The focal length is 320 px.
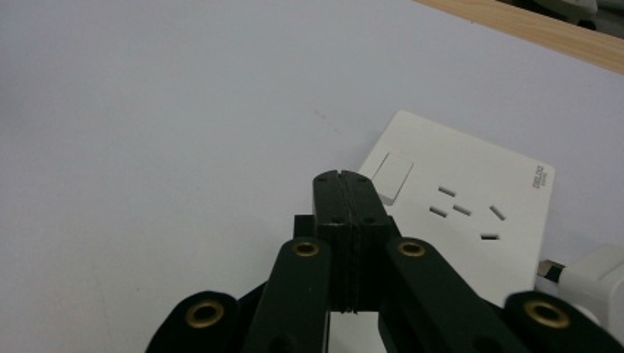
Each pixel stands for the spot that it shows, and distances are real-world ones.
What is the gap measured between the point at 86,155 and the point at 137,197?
54mm

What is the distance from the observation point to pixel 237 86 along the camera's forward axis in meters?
0.236

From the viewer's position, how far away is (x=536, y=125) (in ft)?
0.678

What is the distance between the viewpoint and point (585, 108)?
0.707 ft

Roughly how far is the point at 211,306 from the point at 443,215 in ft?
0.385

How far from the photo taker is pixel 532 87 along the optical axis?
22.8 cm

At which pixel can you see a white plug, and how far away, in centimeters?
[589, 284], 11.4 centimeters

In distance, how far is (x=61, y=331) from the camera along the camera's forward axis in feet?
0.459

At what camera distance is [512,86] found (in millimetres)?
230

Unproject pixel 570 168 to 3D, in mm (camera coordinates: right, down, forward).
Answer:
(152, -5, 187)

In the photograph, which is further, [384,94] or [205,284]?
[384,94]

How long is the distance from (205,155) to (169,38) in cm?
14.3

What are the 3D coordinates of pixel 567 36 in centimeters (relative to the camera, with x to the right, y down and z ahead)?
(24.3, -13.3, 30.1)

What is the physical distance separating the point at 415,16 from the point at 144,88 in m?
0.237

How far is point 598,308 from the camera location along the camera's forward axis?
0.112 metres

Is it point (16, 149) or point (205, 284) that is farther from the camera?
point (16, 149)

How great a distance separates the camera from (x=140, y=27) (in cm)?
28.8

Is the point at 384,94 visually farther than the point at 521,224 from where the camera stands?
Yes
